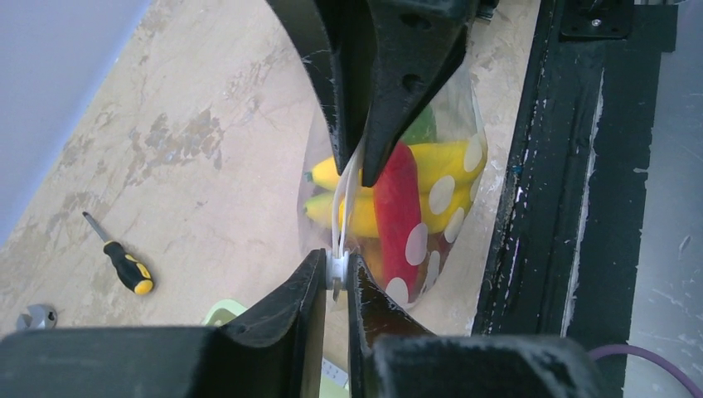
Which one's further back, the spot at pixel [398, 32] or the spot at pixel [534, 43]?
The spot at pixel [534, 43]
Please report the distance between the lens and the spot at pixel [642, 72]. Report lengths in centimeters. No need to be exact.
38 cm
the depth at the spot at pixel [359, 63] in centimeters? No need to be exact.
14 cm
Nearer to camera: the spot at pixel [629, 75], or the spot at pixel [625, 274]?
The spot at pixel [625, 274]
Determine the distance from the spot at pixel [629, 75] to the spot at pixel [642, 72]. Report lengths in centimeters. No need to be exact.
1 cm
